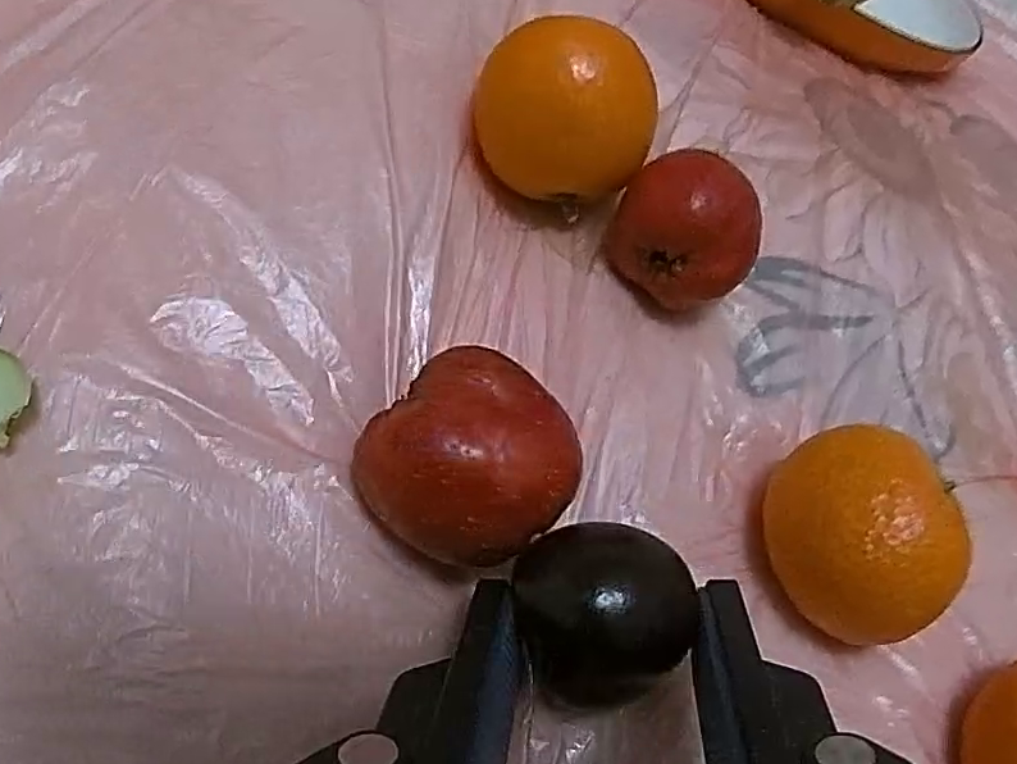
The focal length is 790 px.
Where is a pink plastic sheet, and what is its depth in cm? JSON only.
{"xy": [187, 154], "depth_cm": 12.7}
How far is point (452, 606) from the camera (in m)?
0.118
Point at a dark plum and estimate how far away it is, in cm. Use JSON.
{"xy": [606, 609], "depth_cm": 10.7}
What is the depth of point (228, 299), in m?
0.120
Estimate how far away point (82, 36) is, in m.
0.127
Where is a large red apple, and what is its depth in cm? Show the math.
Location: (465, 455)
Edge pixels: (394, 540), (545, 388)
Size in the image = √((545 − 394)² + (540 − 388)²) = 214 px
Physical size ≈ 3.2 cm
Depth = focal length × physical size / size in the image = 790 × 3.2 / 214 = 11.8 cm
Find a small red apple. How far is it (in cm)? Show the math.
Location: (683, 227)
Edge pixels: (629, 287), (742, 173)
Size in the image = √((742 − 629)² + (287 − 173)²) = 161 px
Physical size ≈ 3.4 cm
Depth = focal length × physical size / size in the image = 790 × 3.4 / 161 = 16.7 cm
